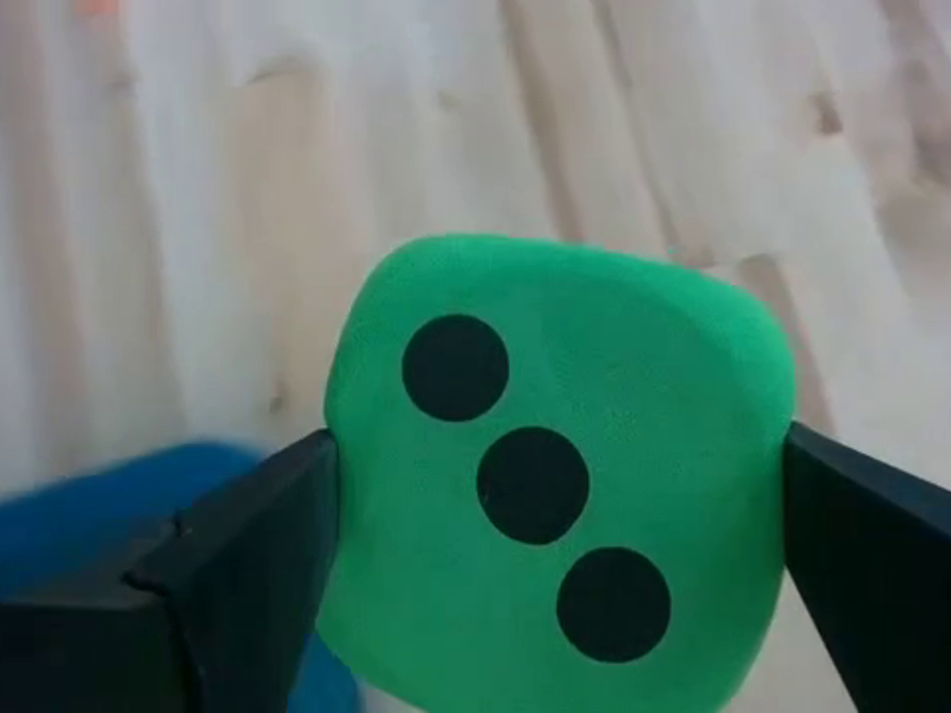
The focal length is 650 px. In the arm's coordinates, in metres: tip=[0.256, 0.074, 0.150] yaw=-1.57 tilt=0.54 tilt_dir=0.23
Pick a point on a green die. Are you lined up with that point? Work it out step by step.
Green die: at (563, 393)
Spot straight below the gripper: (568, 462)
Offset right in the picture ~ 0.000 m
Offset up in the picture ~ 0.010 m
Picture right, in the arm's axes = (cos(yaw), sin(yaw)) = (cos(-1.57), sin(-1.57)) = (0.001, -1.000)
Picture up, in the arm's axes = (-sin(yaw), cos(yaw)) = (1.000, 0.001)
Move = offset right * picture right + offset up * picture up = 0.000 * (0.001, -1.000) + 0.010 * (1.000, 0.001) = (0.010, 0.000) m
Goal = tip + move = (0.256, 0.074) + (0.010, 0.000) = (0.266, 0.074) m
Length of the move = sqrt(0.010**2 + 0.000**2) = 0.010 m
Lined up (within 0.02 m)? 0.010 < 0.02, so yes
